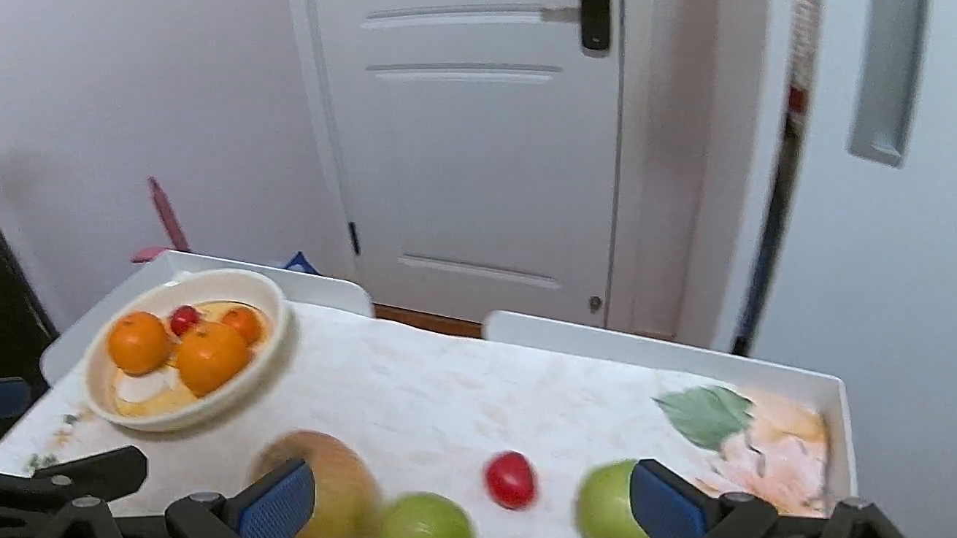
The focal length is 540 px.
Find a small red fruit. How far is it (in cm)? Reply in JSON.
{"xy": [507, 473], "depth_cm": 30.9}
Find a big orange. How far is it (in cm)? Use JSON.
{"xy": [212, 351], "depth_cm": 37.4}
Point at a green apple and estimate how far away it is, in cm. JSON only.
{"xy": [605, 519], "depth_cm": 26.7}
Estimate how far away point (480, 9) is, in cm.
103.3
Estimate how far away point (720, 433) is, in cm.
33.8
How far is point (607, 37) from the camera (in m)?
0.962
